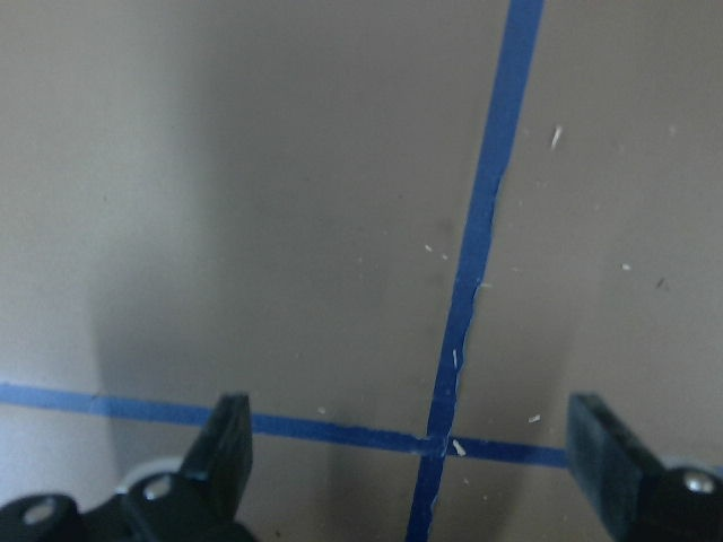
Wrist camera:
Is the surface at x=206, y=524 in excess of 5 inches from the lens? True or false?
False
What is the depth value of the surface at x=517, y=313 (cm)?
I'd estimate 19 centimetres.
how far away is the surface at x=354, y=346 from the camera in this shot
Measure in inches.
Close to 8 inches.
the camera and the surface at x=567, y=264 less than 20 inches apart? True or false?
True
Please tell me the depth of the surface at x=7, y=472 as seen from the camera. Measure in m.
The surface at x=7, y=472 sits about 0.23 metres away.
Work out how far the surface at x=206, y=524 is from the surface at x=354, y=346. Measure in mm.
About 121 millimetres.
